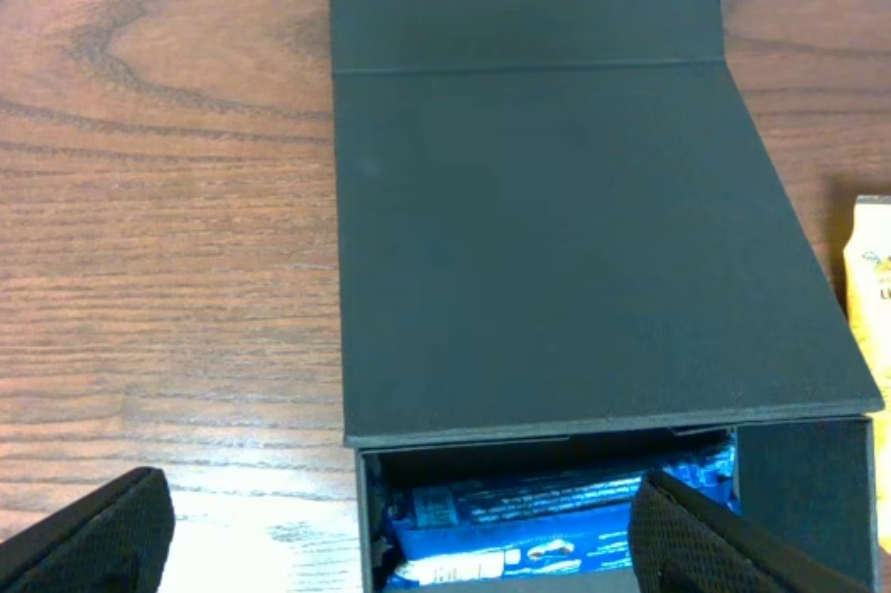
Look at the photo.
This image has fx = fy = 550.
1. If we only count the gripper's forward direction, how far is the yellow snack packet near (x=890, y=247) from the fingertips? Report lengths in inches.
approximately 7.0 inches
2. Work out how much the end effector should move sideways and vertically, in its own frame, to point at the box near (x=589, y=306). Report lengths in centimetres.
right: 7.6 centimetres, then down: 2.3 centimetres
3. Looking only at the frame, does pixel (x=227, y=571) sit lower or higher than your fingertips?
lower
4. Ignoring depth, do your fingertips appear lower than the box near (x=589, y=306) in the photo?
yes
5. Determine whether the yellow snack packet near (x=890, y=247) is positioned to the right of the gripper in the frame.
yes
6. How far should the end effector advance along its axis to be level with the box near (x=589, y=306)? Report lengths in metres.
approximately 0.122 metres
